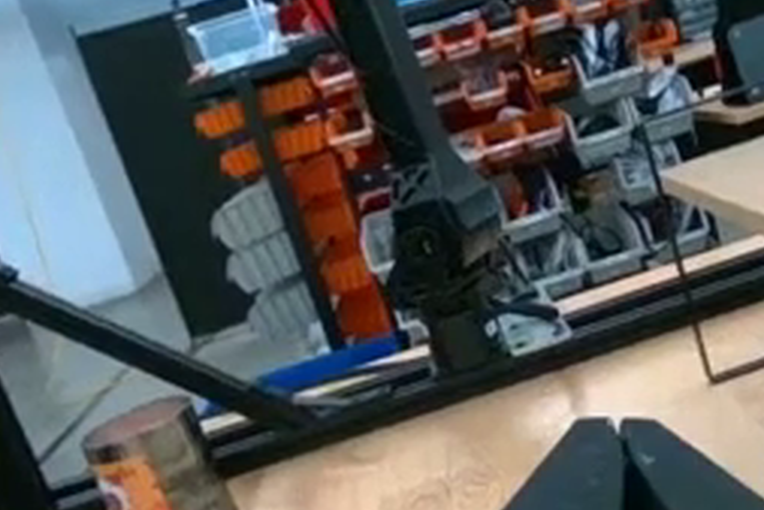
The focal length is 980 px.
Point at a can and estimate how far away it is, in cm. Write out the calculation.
Pixel: (170, 508)
Endpoints: (105, 505), (205, 462)
Apparent size = sqrt((205 - 105)**2 + (505 - 462)**2) = 109 px
Real size ~ 6.9 cm
Distance = focal length * real size / apparent size = 980 * 6.9 / 109 = 62.0 cm
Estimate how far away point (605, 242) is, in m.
2.570
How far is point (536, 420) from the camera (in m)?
0.685
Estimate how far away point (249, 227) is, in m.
2.964
